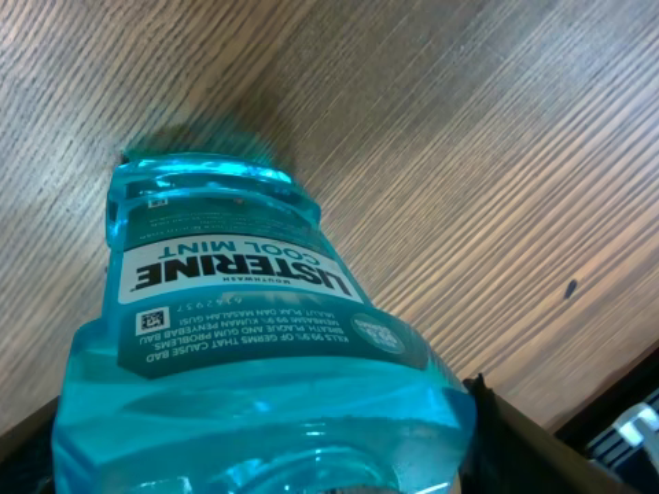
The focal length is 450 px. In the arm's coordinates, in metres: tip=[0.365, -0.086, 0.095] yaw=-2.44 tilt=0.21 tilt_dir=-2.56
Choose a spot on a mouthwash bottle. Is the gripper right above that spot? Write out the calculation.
Mouthwash bottle: pixel (254, 386)
Spot straight below the gripper: (222, 210)
Gap right in the picture ≈ -0.007 m (as if seen from straight overhead; perspective puts the point's pixel right of the landing spot)
Gap up in the picture ≈ 0.024 m (as if seen from straight overhead; perspective puts the point's pixel below the landing spot)
Picture right, in the arm's axes = (cos(yaw), sin(yaw)) = (cos(-2.44), sin(-2.44)) = (-0.764, -0.645)
Picture up, in the arm's axes = (-sin(yaw), cos(yaw)) = (0.645, -0.764)
Move = gap right × picture right + gap up × picture up = -0.007 × (-0.764, -0.645) + 0.024 × (0.645, -0.764) = (0.021, -0.014) m
New position = tip + move = (0.365, -0.086) + (0.021, -0.014) = (0.386, -0.100) m
Distance to move = √(0.021² + (-0.014)²) = 0.025 m
Lined up (within 0.02 m)? 0.025 ≥ 0.02, so no
